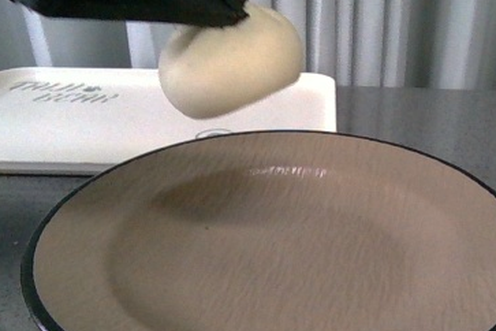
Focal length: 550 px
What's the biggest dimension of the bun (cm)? approx. 6.4 centimetres
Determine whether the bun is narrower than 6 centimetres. yes
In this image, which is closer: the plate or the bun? the bun
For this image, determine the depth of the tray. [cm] approx. 49.5 centimetres
